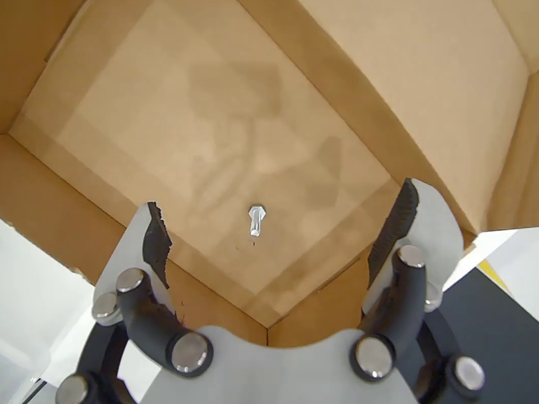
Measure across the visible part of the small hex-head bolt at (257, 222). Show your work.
True size ≈ 2.8 cm
Opposite edges: (256, 205), (259, 236)
Apparent size = √((259 − 256)² + (236 − 205)²) = 31 px
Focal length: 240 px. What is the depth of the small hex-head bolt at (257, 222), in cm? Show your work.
Distance = focal length × true size / apparent size = 240 × 2.8 / 31 = 21.7 cm
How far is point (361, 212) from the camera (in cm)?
22.4
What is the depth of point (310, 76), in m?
0.177
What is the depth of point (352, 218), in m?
0.225
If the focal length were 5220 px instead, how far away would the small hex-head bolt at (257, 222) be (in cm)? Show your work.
Distance = focal length × true size / apparent size = 5220 × 2.8 / 31 = 471.5 cm
